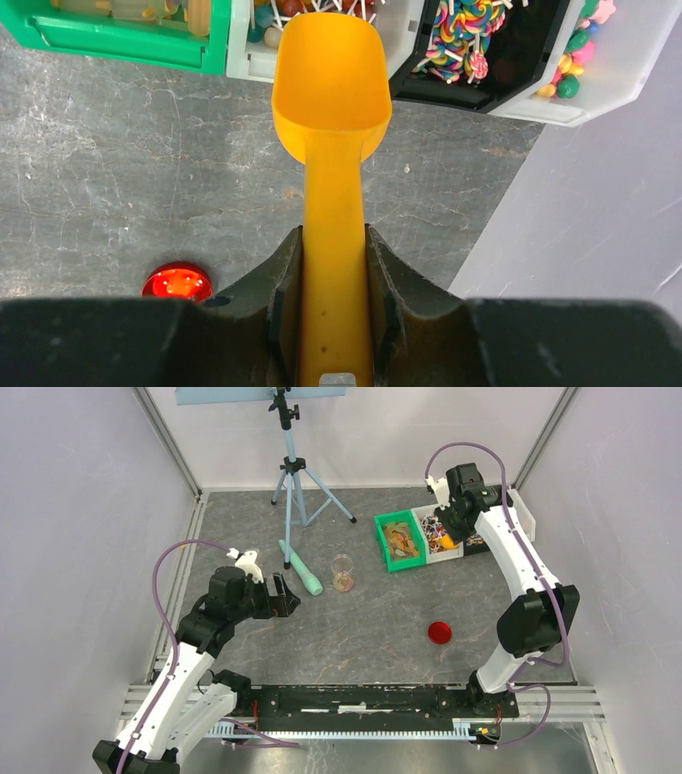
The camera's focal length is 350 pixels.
- range to the orange scoop @ (331, 80): 16.1 cm.
- depth reading for pixel (592, 159): 38.6 cm.
- depth at pixel (390, 319): 6.8 cm.
- farther from viewpoint pixel (355, 267) vs pixel (332, 35): Pixel (332, 35).
- line length pixel (254, 127) to the orange scoop @ (331, 80): 16.2 cm.
- 3D dist pixel (332, 35) to pixel (592, 159): 36.2 cm.
